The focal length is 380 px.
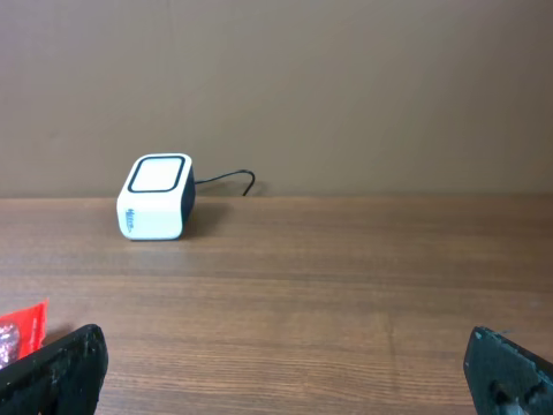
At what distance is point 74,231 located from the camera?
0.564m

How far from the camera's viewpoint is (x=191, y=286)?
0.428m

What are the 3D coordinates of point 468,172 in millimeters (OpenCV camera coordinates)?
(314, -58, 601)

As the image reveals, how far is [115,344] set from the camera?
13.90 inches

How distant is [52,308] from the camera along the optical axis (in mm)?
405

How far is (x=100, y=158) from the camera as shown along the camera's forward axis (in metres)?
0.663

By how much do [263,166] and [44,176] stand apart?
407 mm

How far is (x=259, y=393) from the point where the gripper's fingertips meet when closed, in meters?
0.232

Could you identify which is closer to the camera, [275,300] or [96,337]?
[96,337]

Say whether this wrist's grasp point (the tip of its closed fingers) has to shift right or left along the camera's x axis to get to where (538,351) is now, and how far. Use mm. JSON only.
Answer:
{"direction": "right", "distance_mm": 226}

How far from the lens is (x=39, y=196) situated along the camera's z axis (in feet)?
2.332

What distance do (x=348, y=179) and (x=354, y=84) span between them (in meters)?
0.154

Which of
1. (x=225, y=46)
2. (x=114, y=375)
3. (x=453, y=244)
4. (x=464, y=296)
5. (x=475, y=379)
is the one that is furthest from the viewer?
(x=225, y=46)

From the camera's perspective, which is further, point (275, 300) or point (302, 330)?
point (275, 300)

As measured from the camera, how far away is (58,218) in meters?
0.605

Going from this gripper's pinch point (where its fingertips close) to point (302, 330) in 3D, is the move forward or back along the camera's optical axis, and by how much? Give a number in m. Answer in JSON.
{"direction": "forward", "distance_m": 0.262}

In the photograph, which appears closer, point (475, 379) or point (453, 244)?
point (475, 379)

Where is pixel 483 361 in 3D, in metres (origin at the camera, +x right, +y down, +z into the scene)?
(0.048, 0.036, 0.086)

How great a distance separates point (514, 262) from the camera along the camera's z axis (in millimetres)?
434

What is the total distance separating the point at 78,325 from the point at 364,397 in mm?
283

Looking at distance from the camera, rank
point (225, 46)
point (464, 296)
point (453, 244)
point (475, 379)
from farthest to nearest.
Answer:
point (225, 46) → point (453, 244) → point (464, 296) → point (475, 379)

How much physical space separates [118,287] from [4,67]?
1.459ft

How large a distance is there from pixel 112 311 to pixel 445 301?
0.347 meters

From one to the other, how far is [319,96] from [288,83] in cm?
5.1

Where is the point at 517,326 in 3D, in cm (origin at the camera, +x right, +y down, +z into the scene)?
(22.8, 11.2, 34.4)

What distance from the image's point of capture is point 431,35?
20.42 inches

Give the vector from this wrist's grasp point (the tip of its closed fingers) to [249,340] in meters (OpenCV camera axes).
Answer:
(-0.027, 0.089, 0.253)
